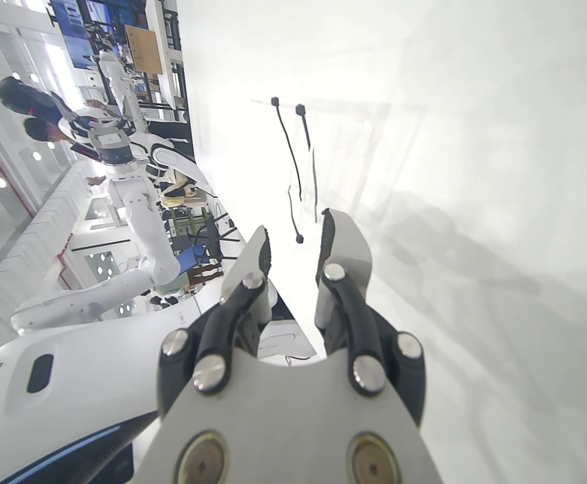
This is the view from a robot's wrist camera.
Query: So how far away from us is the point at x=210, y=167 in this picture?
Result: Its depth is about 54.1 centimetres.
Query: From where the camera stands, is the point at x=305, y=256 or the point at x=314, y=121 closer?
Result: Should be the point at x=314, y=121.
Query: Which is at less depth: the point at x=378, y=268 or the point at x=197, y=83?
Result: The point at x=378, y=268 is closer to the camera.
Query: Find the distance between the point at x=357, y=96 and the camera.
Result: I'd estimate 13.1 centimetres.
Query: How far from the point at x=90, y=121 is the point at x=314, y=121?
Result: About 58.3 centimetres apart.
